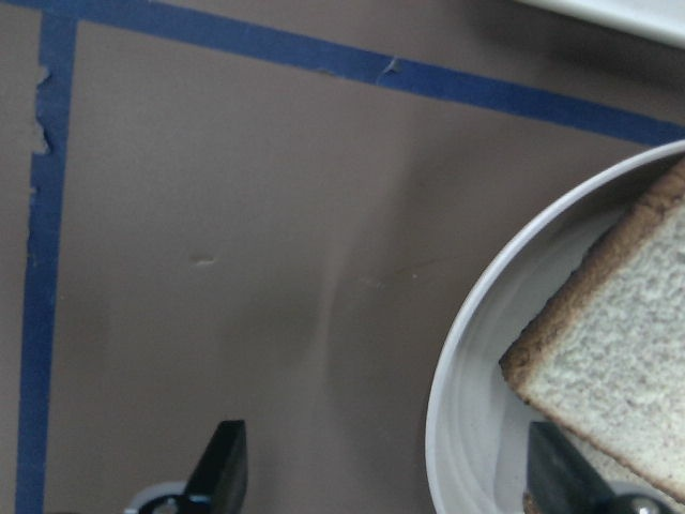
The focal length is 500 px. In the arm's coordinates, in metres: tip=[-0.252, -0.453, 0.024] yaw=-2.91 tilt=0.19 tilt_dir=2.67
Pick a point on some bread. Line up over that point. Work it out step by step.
Bread: pixel (622, 364)
Spot straight below the gripper: (365, 388)
Gap right in the image ≈ 0.080 m
Gap up in the image ≈ 0.019 m
Image right, in the arm's axes = (cos(yaw), sin(yaw)) = (cos(-2.91), sin(-2.91)) = (-0.973, -0.230)
Image up, in the arm's axes = (-sin(yaw), cos(yaw)) = (0.230, -0.973)
Move = gap right * image right + gap up * image up = 0.080 * (-0.973, -0.230) + 0.019 * (0.230, -0.973) = (-0.073, -0.037) m
Goal = tip + move = (-0.252, -0.453) + (-0.073, -0.037) = (-0.325, -0.490) m
Distance to move = sqrt((-0.073)^2 + (-0.037)^2) = 0.082 m
Lined up before the move (within 0.02 m)? 0.082 >= 0.02, so no
